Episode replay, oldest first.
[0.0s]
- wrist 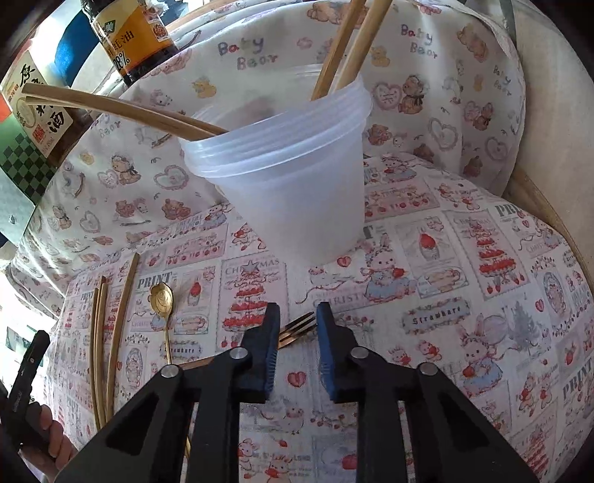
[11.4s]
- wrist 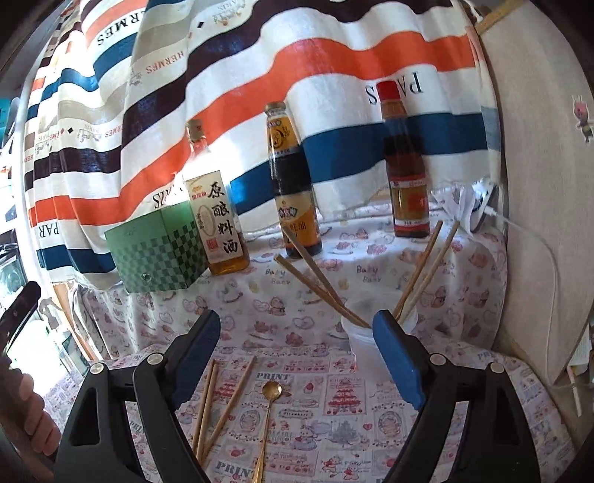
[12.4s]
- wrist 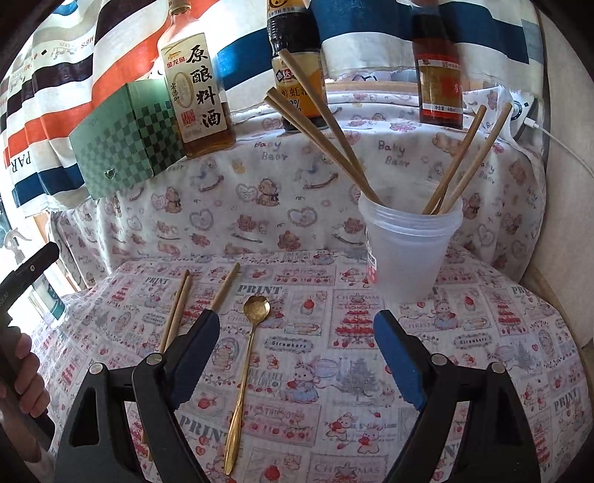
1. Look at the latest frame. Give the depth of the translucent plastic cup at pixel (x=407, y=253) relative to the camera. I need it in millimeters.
169 millimeters from the camera.
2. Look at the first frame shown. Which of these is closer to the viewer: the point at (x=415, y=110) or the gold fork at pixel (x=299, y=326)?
The gold fork at pixel (x=299, y=326), by the look of it.
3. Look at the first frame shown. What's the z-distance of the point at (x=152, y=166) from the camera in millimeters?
Roughly 164 millimeters from the viewpoint.
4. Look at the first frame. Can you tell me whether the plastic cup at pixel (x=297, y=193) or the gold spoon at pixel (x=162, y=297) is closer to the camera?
The plastic cup, by the look of it.
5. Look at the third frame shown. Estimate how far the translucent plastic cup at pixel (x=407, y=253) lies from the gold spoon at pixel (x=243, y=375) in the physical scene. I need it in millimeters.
Somewhere around 172 millimeters.
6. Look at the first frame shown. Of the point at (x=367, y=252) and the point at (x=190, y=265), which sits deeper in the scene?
The point at (x=190, y=265), I'd say.
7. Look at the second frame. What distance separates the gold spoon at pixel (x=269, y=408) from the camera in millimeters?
252 millimeters.
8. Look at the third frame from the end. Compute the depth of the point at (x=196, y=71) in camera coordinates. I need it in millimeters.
It's about 110 millimeters away.
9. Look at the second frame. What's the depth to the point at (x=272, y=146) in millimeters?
It's roughly 308 millimeters from the lens.
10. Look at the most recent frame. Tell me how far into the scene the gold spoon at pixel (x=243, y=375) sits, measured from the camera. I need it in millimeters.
The camera is 172 millimeters from the gold spoon at pixel (x=243, y=375).
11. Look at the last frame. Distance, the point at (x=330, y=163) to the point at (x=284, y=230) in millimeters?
It comes to 103 millimeters.
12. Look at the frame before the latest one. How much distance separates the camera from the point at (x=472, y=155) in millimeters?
Estimated at 265 millimeters.
